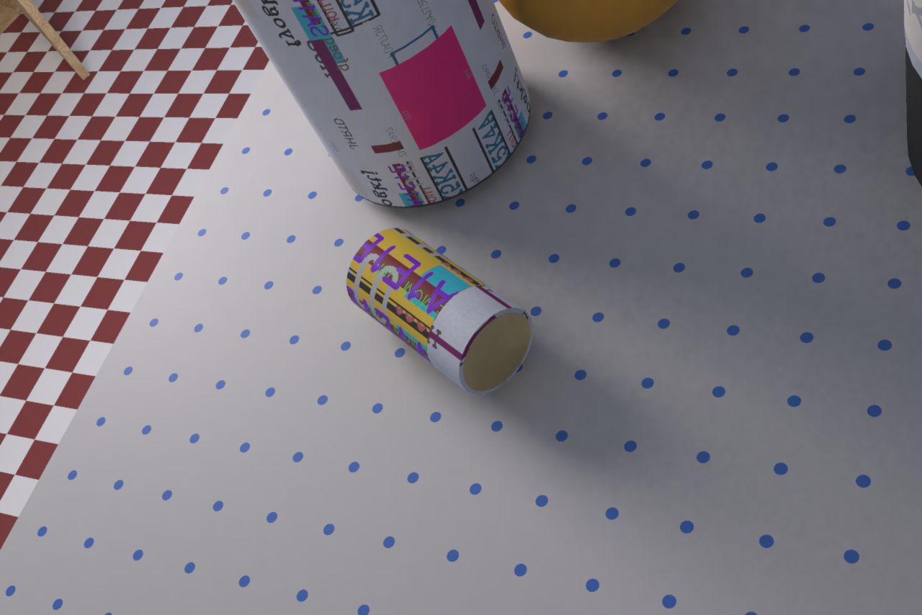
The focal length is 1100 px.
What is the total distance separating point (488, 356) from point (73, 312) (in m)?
1.225

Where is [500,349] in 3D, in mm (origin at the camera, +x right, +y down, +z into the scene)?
(10, 11, 286)

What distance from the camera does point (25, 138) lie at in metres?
1.662

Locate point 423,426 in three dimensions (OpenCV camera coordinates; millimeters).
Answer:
(-10, 32, 296)

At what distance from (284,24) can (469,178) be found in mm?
76

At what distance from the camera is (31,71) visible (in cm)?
176.6

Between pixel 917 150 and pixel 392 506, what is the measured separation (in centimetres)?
16.3

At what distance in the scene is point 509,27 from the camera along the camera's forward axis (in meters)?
0.378

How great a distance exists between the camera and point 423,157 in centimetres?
32.0

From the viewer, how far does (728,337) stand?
281 mm

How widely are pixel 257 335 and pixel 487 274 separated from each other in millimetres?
74

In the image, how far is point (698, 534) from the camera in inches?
9.99

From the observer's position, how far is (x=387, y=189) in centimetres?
33.4

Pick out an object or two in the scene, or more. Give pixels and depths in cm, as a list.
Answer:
- battery (440,310): 28.3 cm

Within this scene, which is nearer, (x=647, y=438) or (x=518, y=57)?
(x=647, y=438)

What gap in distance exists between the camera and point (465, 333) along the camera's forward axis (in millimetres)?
277

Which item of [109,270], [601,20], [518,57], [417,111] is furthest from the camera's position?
[109,270]

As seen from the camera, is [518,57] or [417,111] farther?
[518,57]
